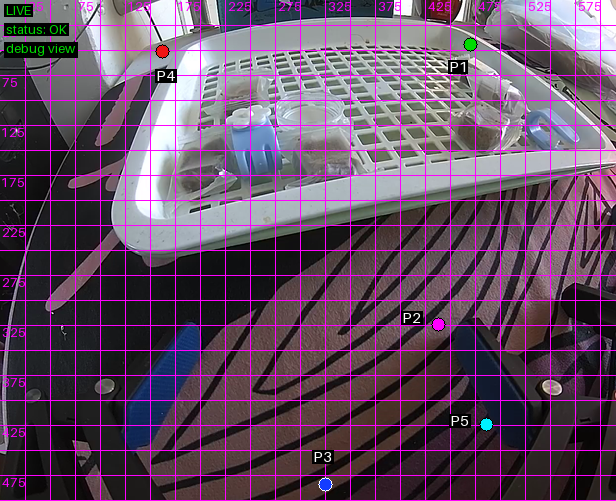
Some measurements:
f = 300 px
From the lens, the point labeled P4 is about 33 cm away.
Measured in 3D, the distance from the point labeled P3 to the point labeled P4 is 50 cm.
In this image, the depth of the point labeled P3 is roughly 8 cm.
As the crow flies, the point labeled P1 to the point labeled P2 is 31 cm.
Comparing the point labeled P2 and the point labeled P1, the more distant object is the point labeled P1.
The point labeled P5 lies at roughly 9 cm from the camera.
